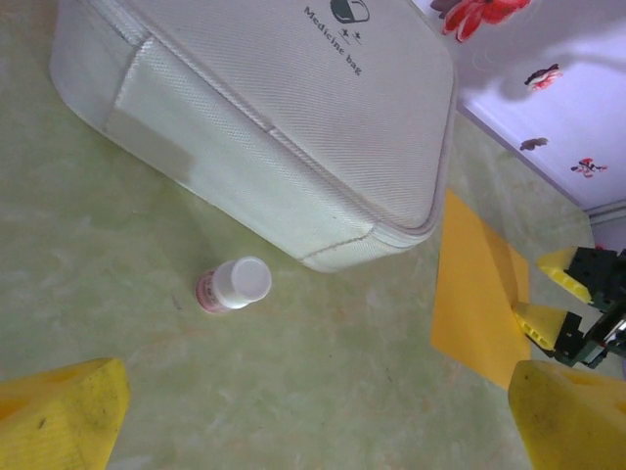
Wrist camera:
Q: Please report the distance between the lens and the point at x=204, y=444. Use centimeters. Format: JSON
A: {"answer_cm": 22.3}
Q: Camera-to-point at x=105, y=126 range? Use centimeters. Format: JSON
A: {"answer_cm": 22.6}
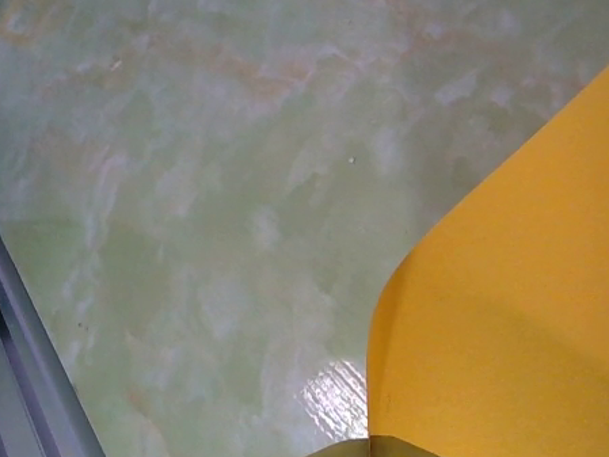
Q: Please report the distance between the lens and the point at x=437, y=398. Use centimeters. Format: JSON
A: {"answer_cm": 13.3}
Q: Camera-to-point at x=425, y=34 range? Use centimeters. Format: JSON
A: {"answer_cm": 17.0}
